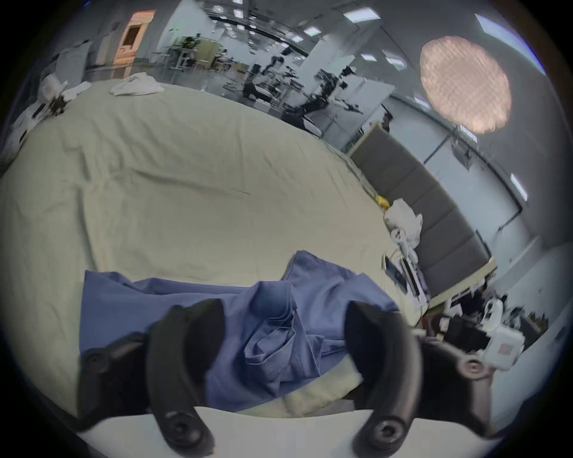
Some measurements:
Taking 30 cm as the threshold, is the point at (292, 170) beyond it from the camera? yep
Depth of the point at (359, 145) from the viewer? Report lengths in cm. 110.0
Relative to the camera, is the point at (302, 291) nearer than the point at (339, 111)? yep
